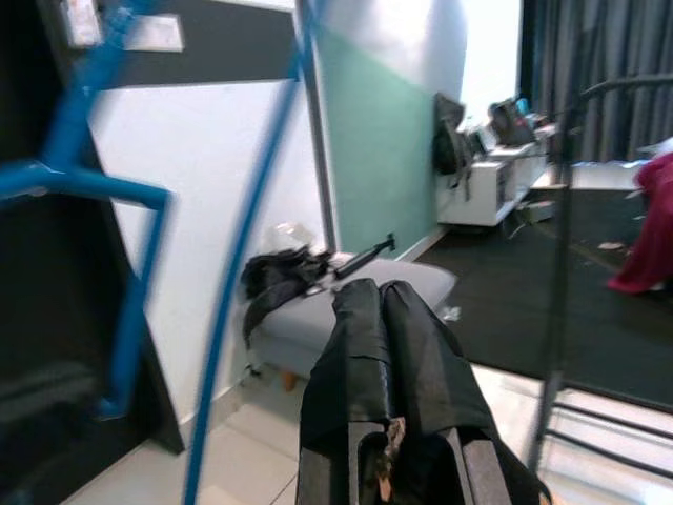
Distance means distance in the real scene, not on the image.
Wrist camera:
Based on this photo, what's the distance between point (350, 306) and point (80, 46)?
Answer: 1001mm
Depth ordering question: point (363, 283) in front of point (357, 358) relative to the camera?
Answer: No
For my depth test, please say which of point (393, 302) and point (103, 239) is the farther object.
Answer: Point (103, 239)
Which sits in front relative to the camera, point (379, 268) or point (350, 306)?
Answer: Point (350, 306)
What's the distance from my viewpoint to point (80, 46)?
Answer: 840mm
